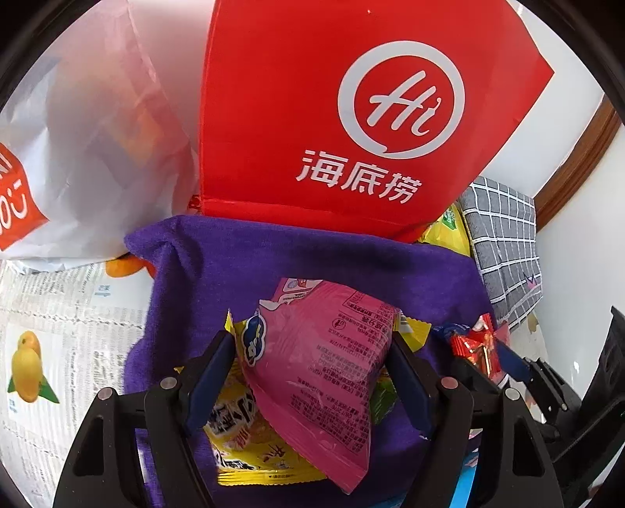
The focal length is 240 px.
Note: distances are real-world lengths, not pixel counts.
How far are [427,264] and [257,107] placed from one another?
21.9 centimetres

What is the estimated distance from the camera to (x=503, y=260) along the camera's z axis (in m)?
0.274

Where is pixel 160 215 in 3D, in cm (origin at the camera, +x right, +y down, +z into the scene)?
(-11.5, -4.3, 15.7)

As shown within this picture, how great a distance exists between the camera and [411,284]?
0.236 metres

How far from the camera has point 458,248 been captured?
25.0cm

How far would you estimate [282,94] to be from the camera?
9.8 centimetres

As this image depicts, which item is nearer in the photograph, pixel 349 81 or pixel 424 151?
pixel 349 81

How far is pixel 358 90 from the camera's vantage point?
9.8 cm

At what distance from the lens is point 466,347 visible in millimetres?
146

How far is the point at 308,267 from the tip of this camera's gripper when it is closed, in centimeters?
8.2

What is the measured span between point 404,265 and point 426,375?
16.9 centimetres

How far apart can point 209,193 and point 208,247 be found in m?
0.041

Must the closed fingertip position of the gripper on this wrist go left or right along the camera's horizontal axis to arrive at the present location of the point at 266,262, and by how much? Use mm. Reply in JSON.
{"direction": "left", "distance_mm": 33}

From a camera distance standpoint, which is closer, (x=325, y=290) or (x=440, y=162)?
(x=325, y=290)

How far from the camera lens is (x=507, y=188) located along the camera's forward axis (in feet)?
0.956

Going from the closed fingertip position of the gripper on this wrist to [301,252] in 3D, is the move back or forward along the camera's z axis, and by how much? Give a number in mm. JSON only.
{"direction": "forward", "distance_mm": 66}

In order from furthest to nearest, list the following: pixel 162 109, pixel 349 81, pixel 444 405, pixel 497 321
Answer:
pixel 497 321, pixel 162 109, pixel 349 81, pixel 444 405

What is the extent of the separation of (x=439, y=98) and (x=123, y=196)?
206mm

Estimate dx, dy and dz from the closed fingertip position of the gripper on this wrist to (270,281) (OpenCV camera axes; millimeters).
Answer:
(-30, -26, 59)

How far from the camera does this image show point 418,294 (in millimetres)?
232

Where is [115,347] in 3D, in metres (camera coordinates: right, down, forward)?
(-0.139, 0.055, 0.125)

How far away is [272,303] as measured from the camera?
0.375 ft

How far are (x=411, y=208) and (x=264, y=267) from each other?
135 mm

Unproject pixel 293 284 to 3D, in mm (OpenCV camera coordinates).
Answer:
(-7, 7, 122)

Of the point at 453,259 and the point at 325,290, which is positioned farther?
the point at 453,259

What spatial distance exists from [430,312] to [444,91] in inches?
8.04

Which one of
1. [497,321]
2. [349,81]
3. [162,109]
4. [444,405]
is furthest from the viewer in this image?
[497,321]
